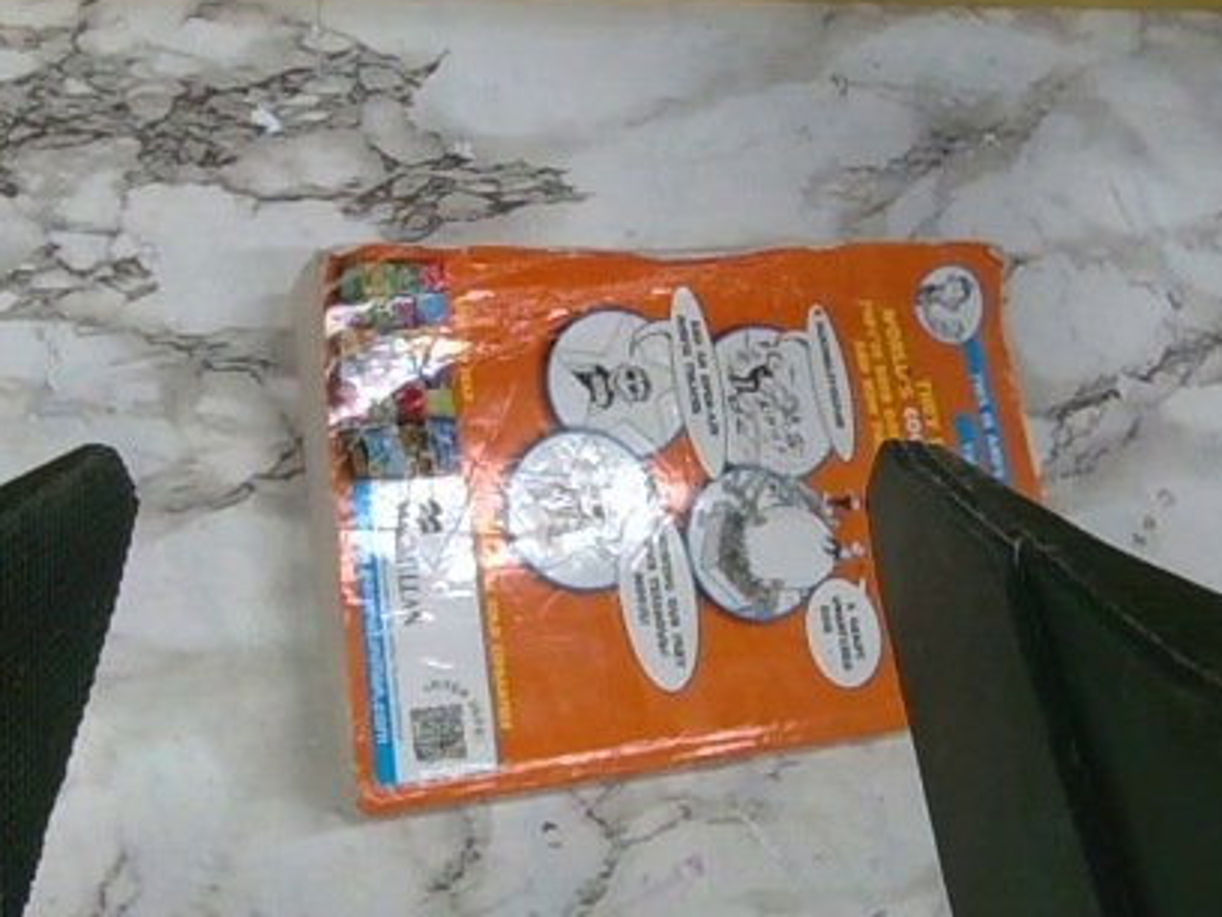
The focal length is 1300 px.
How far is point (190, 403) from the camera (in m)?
0.320
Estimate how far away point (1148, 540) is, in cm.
39.8
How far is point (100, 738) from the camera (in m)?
0.289
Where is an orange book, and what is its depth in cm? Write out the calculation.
Pixel: (606, 421)
Edge pixels: (644, 260), (712, 756)
Size in the image = sqrt((712 - 644)^2 + (756 - 260)^2) = 501 px
Actual size: about 12.4 cm
Distance from the camera = focal length * actual size / size in the image = 1300 * 12.4 / 501 = 32.2 cm
